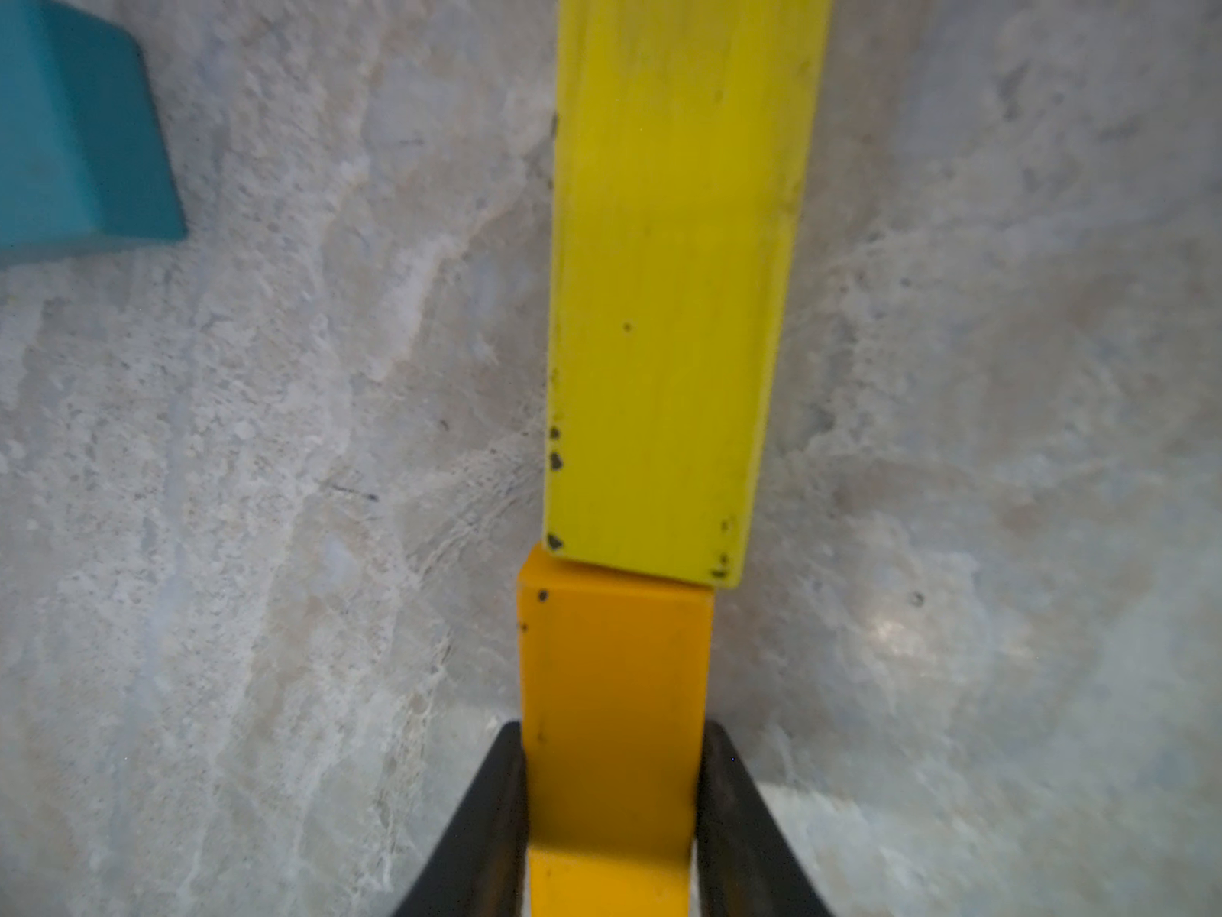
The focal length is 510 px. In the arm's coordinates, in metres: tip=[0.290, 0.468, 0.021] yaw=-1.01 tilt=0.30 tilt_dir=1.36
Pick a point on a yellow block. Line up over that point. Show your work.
Yellow block: at (687, 81)
Where the gripper would land: (621, 751)
Error right in the image ≈ 0.009 m
Error up in the image ≈ 0.096 m
Image right, in the arm's axes = (cos(yaw), sin(yaw)) = (cos(-1.01), sin(-1.01)) = (0.532, -0.847)
Image up, in the arm's axes = (-sin(yaw), cos(yaw)) = (0.847, 0.532)
Move = error right * image right + error up * image up = 0.009 * (0.532, -0.847) + 0.096 * (0.847, 0.532) = (0.086, 0.043) m
Goal = tip + move = (0.290, 0.468) + (0.086, 0.043) = (0.376, 0.511) m
Distance to move = sqrt(0.086^2 + 0.043^2) = 0.096 m
Lined up before the move (within 0.02 m)? 0.096 >= 0.02, so no
